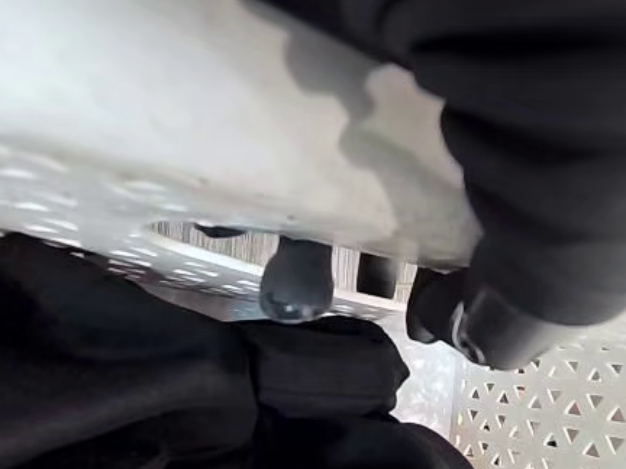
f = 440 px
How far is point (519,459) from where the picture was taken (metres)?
That's 0.191 m.

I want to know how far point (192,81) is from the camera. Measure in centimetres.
It's about 5.2 cm away.

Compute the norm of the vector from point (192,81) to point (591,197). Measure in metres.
It comes to 0.047 m.

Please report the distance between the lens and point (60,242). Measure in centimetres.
Depth: 11.5 cm.

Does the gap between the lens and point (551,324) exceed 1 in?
yes

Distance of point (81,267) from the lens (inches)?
About 3.9 in from the camera.

